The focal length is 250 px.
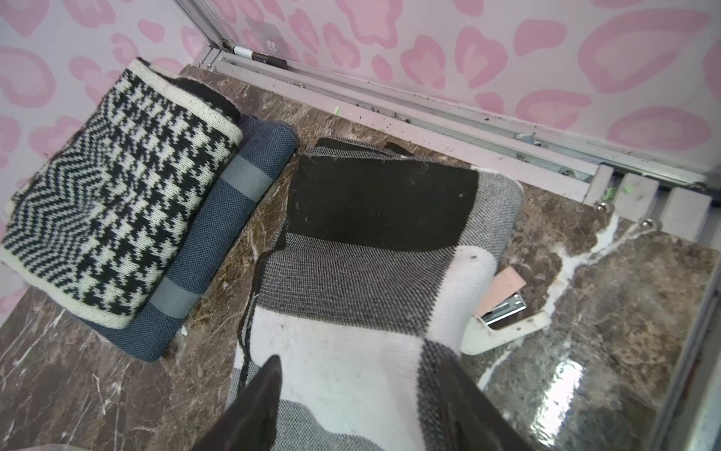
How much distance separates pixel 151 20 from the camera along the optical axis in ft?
1.421

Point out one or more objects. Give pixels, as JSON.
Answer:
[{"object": "grey-and-white blanket", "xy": [350, 273]}, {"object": "rail", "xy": [430, 113]}]

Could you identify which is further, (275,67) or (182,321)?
(275,67)

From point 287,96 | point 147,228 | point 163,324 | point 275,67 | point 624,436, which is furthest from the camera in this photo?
point 275,67

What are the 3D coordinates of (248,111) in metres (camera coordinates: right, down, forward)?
(-0.159, -0.157, 0.369)

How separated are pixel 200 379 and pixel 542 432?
305mm

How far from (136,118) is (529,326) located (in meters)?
0.395

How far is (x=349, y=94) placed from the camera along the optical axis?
1.154 ft

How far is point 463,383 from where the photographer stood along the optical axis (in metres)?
0.077

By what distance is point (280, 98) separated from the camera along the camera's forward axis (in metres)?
0.356

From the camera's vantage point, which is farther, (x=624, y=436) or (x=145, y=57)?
(x=145, y=57)

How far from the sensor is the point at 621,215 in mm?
192

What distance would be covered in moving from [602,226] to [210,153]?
0.347m

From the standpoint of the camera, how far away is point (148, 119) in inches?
10.18

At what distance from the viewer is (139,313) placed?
271mm

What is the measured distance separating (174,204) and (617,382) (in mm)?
378

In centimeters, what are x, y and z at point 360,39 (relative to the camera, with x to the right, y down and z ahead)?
(0.4, -22.5, 32.6)

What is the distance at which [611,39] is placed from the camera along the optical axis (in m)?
0.186
